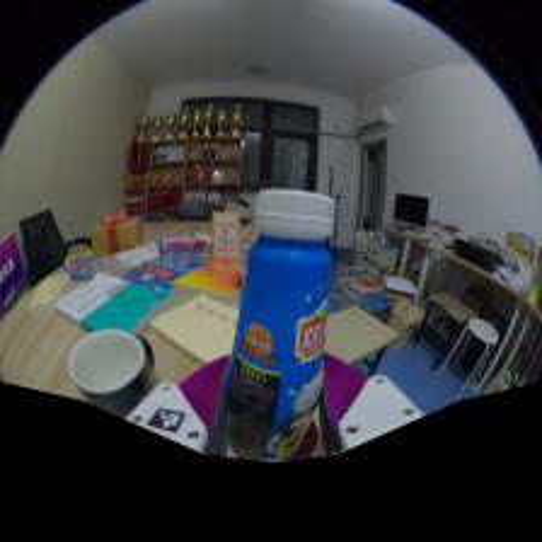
- The tall blue plastic bottle near (x=286, y=315) to the monitor near (x=417, y=223), how far?
- 2.48 m
- I need to know: is the monitor near (x=417, y=223) nearer the camera than the tall blue plastic bottle near (x=286, y=315) is? True or false?
- false
- How much distance separates the camera from the surface at (x=257, y=112)?
- 2.73 m
- Could you tell me how far apart the surface at (x=359, y=250) and the surface at (x=257, y=112) really are?
- 2.71 m
- Find the distance between the surface at (x=323, y=100) and the camera.
- 2.73 m
- Need depth of the surface at (x=129, y=214) from the camera.
- 2.65 m
- Can you tell me whether the surface at (x=359, y=250) or the surface at (x=177, y=175) is closer to the camera?
- the surface at (x=359, y=250)
